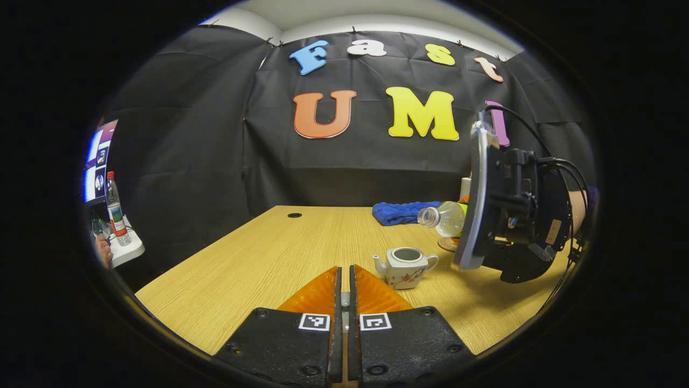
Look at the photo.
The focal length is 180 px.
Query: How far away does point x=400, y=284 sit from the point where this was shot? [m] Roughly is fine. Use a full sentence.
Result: The camera is separated from point x=400, y=284 by 0.20 metres.
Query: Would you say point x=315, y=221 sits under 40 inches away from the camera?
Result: Yep.
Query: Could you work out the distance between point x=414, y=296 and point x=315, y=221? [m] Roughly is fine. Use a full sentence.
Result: The straight-line distance between point x=414, y=296 and point x=315, y=221 is 0.39 metres.
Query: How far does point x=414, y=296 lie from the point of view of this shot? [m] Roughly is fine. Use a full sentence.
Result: Point x=414, y=296 has a depth from the camera of 0.18 metres.
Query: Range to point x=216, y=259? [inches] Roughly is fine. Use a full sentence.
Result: Along the camera's viewing axis, point x=216, y=259 is 10 inches out.
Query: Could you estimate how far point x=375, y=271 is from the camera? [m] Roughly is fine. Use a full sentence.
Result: Looking through the camera, point x=375, y=271 is about 0.25 metres away.
